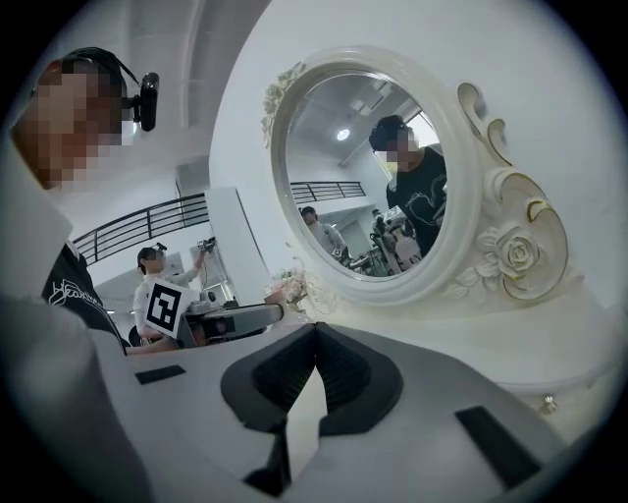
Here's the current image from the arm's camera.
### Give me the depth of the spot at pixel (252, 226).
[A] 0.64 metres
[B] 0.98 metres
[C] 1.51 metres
B

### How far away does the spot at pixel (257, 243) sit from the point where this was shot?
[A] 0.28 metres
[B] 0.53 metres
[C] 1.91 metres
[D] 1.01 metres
D

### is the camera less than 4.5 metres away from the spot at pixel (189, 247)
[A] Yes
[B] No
A

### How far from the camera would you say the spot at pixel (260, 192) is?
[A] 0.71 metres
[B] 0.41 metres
A

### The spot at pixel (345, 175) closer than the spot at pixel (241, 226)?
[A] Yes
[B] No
A

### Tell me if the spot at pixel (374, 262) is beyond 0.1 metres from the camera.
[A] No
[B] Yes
B

